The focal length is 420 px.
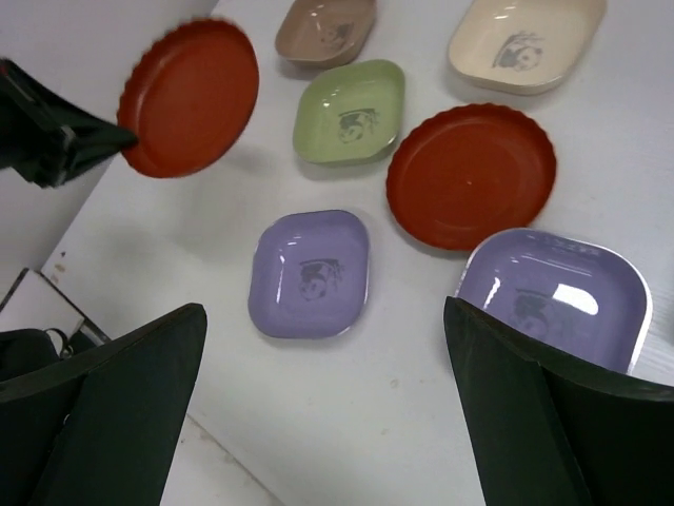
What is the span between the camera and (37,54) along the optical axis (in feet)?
2.068

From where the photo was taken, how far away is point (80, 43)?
2.197 ft

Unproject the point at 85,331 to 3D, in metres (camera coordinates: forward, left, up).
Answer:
(0.608, 0.373, -0.111)

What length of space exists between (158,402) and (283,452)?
0.360 m

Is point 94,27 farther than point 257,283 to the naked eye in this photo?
Yes

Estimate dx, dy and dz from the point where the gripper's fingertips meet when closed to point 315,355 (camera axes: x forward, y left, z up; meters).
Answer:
(0.303, 0.020, -0.089)

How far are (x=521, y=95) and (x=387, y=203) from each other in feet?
0.624

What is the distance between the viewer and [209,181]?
0.608m

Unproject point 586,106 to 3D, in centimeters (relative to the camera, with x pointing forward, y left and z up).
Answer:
(42.4, -25.4, 15.3)

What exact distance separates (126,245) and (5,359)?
239mm

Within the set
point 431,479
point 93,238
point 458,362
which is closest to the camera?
point 458,362

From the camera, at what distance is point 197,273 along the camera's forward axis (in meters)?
0.558

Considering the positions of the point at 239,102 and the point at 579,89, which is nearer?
the point at 239,102

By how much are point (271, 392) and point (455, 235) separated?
0.858 feet

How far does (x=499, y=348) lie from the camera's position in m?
0.099

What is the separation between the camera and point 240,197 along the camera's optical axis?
572 millimetres

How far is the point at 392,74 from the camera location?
20.28 inches

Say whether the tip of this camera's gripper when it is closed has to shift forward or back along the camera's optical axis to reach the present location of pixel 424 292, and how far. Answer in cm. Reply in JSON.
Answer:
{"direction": "forward", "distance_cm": 27.8}

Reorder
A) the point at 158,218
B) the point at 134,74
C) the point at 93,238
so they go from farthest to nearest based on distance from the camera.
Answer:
1. the point at 93,238
2. the point at 158,218
3. the point at 134,74

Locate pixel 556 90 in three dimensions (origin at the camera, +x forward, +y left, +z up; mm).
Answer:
(443, -234, 178)

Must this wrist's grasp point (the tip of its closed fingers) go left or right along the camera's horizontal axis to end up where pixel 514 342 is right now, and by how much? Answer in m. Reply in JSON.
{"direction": "right", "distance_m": 0.047}

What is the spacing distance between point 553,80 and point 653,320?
25.1 cm

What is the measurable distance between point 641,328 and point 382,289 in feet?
0.748

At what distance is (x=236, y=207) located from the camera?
0.569 m

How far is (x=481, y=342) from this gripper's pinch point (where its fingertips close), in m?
0.058

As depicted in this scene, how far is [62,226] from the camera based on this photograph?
0.741 metres

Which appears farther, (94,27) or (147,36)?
(147,36)
